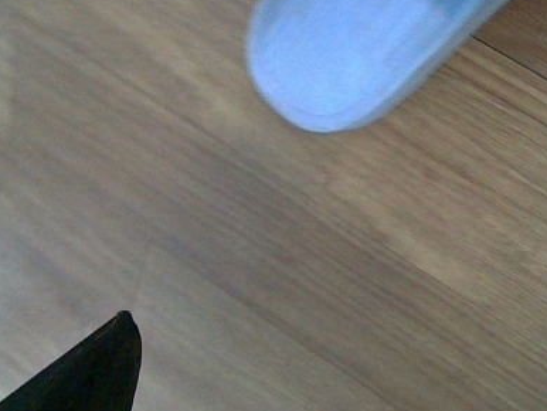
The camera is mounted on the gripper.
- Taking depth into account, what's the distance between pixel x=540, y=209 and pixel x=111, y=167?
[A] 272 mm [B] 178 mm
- A
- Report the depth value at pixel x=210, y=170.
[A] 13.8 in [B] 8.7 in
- A
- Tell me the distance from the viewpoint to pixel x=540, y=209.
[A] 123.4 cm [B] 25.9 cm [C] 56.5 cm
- B
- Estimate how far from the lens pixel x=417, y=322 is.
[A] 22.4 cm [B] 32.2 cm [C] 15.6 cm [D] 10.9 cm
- B
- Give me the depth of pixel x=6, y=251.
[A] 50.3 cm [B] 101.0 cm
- A
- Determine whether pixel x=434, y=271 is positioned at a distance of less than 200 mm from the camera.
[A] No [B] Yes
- A
